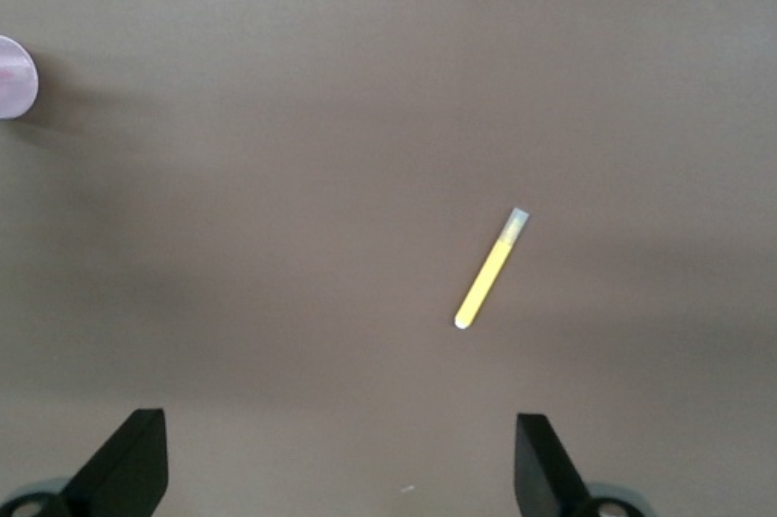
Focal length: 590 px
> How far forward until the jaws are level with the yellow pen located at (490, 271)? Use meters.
0.407 meters
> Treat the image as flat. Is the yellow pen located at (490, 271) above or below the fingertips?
above
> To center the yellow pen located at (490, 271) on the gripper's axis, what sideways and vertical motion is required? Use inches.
4.5 inches to the right, then 1.8 inches down
